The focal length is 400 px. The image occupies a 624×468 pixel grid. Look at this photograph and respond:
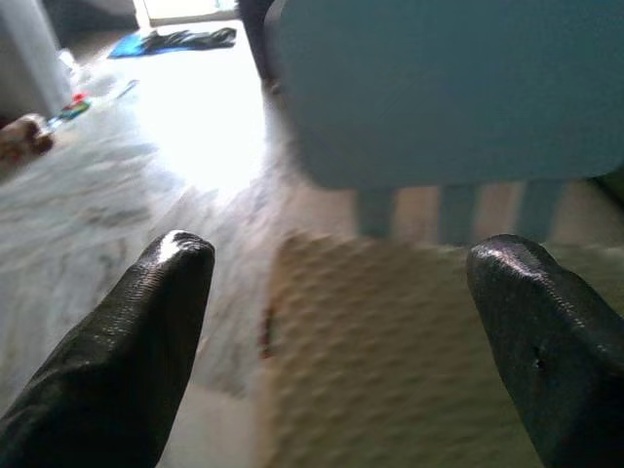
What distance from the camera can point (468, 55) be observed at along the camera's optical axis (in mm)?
340

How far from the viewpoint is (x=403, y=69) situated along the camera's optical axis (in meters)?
0.345

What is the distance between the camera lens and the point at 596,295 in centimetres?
6.7

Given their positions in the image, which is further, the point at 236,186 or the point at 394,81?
the point at 236,186

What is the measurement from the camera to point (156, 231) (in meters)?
1.058

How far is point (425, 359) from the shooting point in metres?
0.313

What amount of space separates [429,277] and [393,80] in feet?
0.586

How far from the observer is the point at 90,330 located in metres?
0.062

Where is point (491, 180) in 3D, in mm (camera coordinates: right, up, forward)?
(179, 54, 406)

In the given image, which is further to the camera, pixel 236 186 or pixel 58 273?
pixel 236 186

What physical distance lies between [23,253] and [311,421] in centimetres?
105.2

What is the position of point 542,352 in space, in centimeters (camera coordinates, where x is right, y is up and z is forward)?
(4.0, -2.1, 7.1)

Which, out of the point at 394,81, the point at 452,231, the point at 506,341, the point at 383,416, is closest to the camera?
the point at 506,341

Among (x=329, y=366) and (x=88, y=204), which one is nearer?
(x=329, y=366)

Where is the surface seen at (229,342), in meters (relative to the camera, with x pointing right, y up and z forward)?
(-0.177, -0.221, 0.812)

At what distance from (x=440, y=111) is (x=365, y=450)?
0.289m

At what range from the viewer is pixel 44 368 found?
0.058 m

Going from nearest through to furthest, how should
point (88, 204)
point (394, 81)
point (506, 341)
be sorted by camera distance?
point (506, 341)
point (394, 81)
point (88, 204)

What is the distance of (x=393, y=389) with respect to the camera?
11.84 inches

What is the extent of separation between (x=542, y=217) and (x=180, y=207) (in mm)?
939

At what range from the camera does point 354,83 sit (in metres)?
0.349

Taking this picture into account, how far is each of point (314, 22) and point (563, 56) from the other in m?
0.215

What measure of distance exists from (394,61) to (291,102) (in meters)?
0.096
